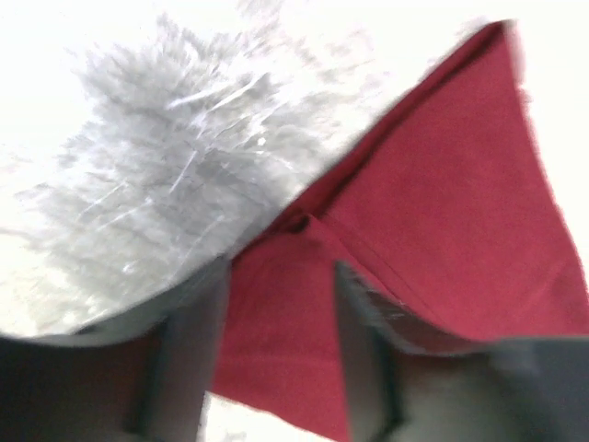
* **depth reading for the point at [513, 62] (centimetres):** 18.2
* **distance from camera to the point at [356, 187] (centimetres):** 18.0
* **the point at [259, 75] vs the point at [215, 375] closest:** point at [259, 75]
